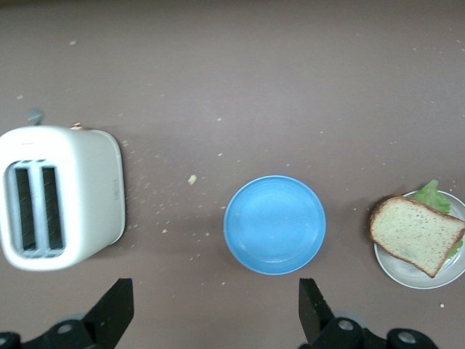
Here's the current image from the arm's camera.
Q: Depth to the slice near (412, 232), please. (in centimeters) Number only.
A: 51.6
Q: Depth to the blue plate near (275, 221), please. (in centimeters) Number only.
A: 57.3
Q: Depth to the white toaster near (63, 211), please. (in centimeters) Number only.
A: 41.9
Q: Measure the width of the blue plate near (275, 221) from the image. (in centimeters) Number only.
A: 20.1
